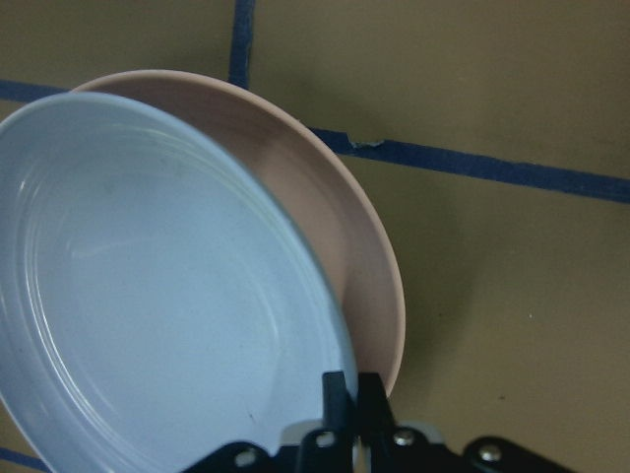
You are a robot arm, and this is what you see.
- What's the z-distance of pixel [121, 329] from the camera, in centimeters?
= 22.4
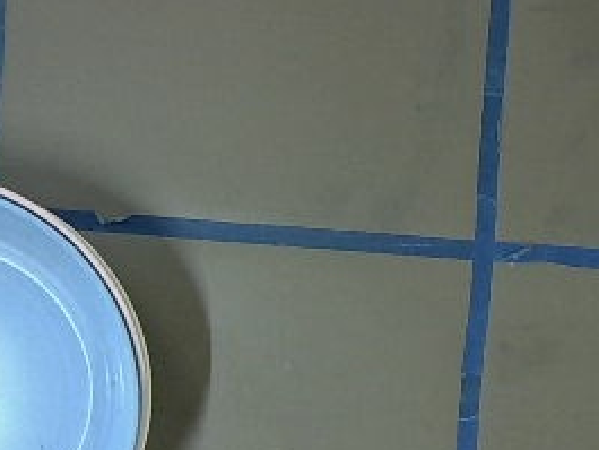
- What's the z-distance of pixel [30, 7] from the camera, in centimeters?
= 54.1
